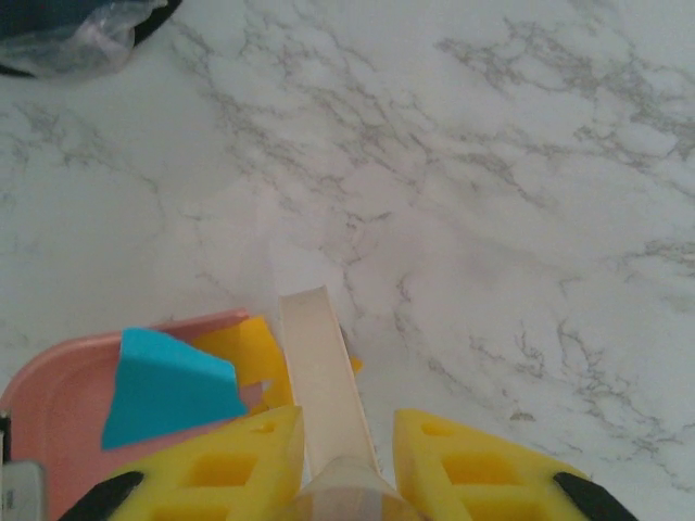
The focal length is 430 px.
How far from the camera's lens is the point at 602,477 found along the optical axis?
0.242 metres

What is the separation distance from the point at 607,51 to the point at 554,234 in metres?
0.148

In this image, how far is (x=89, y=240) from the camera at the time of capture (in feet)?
0.931

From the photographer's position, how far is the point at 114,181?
0.961 feet

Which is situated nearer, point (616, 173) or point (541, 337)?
point (541, 337)

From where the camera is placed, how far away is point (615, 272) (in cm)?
26.9

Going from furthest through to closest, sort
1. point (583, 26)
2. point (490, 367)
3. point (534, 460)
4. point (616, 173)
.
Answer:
1. point (583, 26)
2. point (616, 173)
3. point (490, 367)
4. point (534, 460)

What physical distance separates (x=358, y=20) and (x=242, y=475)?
330 millimetres

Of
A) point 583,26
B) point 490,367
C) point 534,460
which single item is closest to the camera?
point 534,460

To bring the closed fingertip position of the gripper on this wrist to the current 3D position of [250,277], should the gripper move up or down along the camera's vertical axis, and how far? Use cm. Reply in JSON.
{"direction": "up", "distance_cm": 2.8}

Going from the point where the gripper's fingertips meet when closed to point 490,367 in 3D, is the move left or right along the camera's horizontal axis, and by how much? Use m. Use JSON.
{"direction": "right", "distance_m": 0.086}

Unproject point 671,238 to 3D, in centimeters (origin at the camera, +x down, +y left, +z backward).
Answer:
(-1.7, -20.9, -27.3)

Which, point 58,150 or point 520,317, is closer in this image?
point 520,317

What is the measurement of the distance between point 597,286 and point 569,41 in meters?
0.181

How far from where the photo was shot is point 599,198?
280 millimetres

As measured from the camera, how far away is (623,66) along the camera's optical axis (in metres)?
0.302

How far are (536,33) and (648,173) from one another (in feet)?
0.422

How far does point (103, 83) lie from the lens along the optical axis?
0.312 metres

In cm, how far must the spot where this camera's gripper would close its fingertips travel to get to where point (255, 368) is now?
17.2

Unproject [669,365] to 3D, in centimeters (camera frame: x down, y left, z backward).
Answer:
(6.1, -19.4, -25.5)

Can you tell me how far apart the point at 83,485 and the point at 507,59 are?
1.258 feet

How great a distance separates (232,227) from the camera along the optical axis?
0.283 metres

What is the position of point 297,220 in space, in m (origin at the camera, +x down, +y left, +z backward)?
(-0.029, 0.033, -0.283)

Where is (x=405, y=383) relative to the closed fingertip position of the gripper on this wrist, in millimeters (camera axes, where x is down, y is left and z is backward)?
(36, -35, -164)

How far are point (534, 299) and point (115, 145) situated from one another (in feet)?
0.990

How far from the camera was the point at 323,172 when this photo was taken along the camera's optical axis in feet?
0.952

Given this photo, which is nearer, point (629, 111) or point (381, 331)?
point (381, 331)
